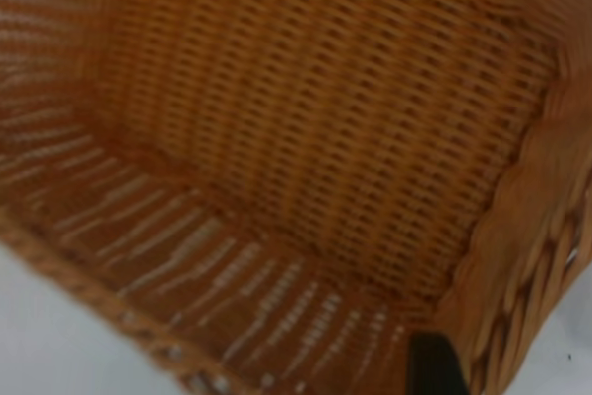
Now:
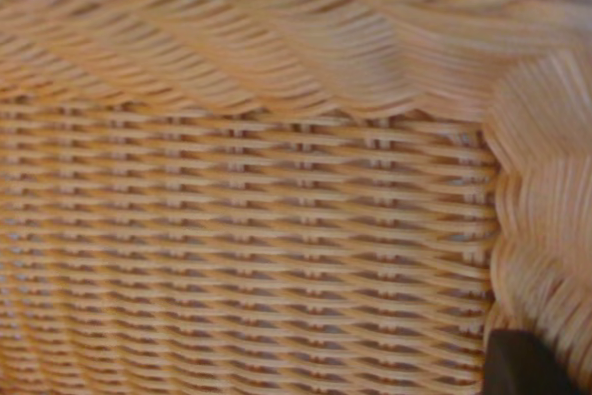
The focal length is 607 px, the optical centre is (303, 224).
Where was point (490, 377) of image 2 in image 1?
on the gripper
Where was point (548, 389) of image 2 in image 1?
on the gripper
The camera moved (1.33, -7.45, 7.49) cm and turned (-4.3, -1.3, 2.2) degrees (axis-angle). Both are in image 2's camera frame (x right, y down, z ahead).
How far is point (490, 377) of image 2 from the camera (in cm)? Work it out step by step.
In image 1: it moves with the camera, so can't triangulate
Depth: about 12.4 cm
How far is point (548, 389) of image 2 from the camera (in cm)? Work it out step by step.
In image 1: it moves with the camera, so can't triangulate
Depth: about 9.9 cm
